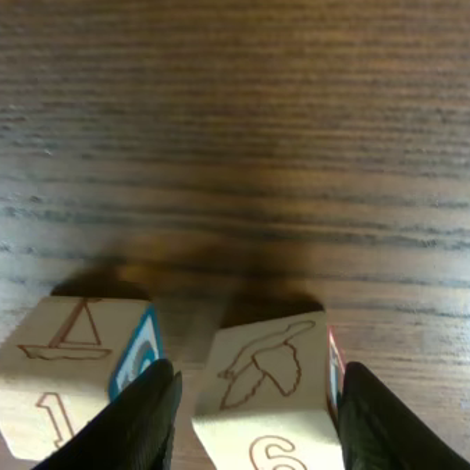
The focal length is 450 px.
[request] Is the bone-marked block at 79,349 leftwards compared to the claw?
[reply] Yes
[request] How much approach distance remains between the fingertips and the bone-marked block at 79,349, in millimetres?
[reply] 8mm forward.
